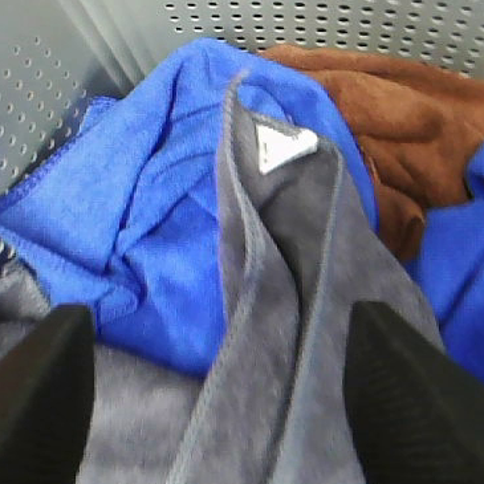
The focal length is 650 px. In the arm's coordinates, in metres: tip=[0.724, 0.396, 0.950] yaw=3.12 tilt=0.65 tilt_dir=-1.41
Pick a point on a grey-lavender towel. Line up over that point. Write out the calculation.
Grey-lavender towel: at (272, 326)
Where the gripper would land: (252, 355)
Error right in the picture ~ 0.006 m
Error up in the picture ~ 0.009 m
Picture right, in the arm's axes = (cos(yaw), sin(yaw)) = (cos(3.12), sin(3.12)) = (-1.000, 0.022)
Picture up, in the arm's axes = (-sin(yaw), cos(yaw)) = (-0.022, -1.000)
Move = error right * picture right + error up * picture up = 0.006 * (-1.000, 0.022) + 0.009 * (-0.022, -1.000) = (-0.006, -0.009) m
Goal = tip + move = (0.724, 0.396) + (-0.006, -0.009) = (0.718, 0.387) m
Distance to move = sqrt((-0.006)**2 + (-0.009)**2) = 0.011 m
Already lined up (within 0.02 m)? 0.011 < 0.02, so yes
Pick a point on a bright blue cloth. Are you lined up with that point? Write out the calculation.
Bright blue cloth: at (154, 192)
Where the gripper would land: (252, 355)
Error right in the picture ~ -0.044 m
Error up in the picture ~ 0.066 m
Picture right, in the arm's axes = (cos(yaw), sin(yaw)) = (cos(3.12), sin(3.12)) = (-1.000, 0.022)
Picture up, in the arm's axes = (-sin(yaw), cos(yaw)) = (-0.022, -1.000)
Move = error right * picture right + error up * picture up = -0.044 * (-1.000, 0.022) + 0.066 * (-0.022, -1.000) = (0.043, -0.067) m
Goal = tip + move = (0.724, 0.396) + (0.043, -0.067) = (0.767, 0.329) m
Distance to move = sqrt(0.043**2 + (-0.067)**2) = 0.080 m
Lined up (within 0.02 m)? 0.080 >= 0.02, so no
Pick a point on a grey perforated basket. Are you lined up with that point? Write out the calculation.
Grey perforated basket: at (61, 8)
Where the gripper would land: (252, 355)
Error right in the picture ~ -0.082 m
Error up in the picture ~ 0.141 m
Picture right, in the arm's axes = (cos(yaw), sin(yaw)) = (cos(3.12), sin(3.12)) = (-1.000, 0.022)
Picture up, in the arm's axes = (-sin(yaw), cos(yaw)) = (-0.022, -1.000)
Move = error right * picture right + error up * picture up = -0.082 * (-1.000, 0.022) + 0.141 * (-0.022, -1.000) = (0.079, -0.143) m
Goal = tip + move = (0.724, 0.396) + (0.079, -0.143) = (0.803, 0.253) m
Distance to move = sqrt(0.079**2 + (-0.143)**2) = 0.163 m
Lined up (within 0.02 m)? 0.163 >= 0.02, so no
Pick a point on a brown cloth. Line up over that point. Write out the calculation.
Brown cloth: at (418, 127)
Where the gripper would land: (252, 355)
Error right in the picture ~ 0.075 m
Error up in the picture ~ 0.107 m
Picture right, in the arm's axes = (cos(yaw), sin(yaw)) = (cos(3.12), sin(3.12)) = (-1.000, 0.022)
Picture up, in the arm's axes = (-sin(yaw), cos(yaw)) = (-0.022, -1.000)
Move = error right * picture right + error up * picture up = 0.075 * (-1.000, 0.022) + 0.107 * (-0.022, -1.000) = (-0.077, -0.105) m
Goal = tip + move = (0.724, 0.396) + (-0.077, -0.105) = (0.647, 0.291) m
Distance to move = sqrt((-0.077)**2 + (-0.105)**2) = 0.130 m
Already lined up (within 0.02 m)? 0.130 >= 0.02, so no
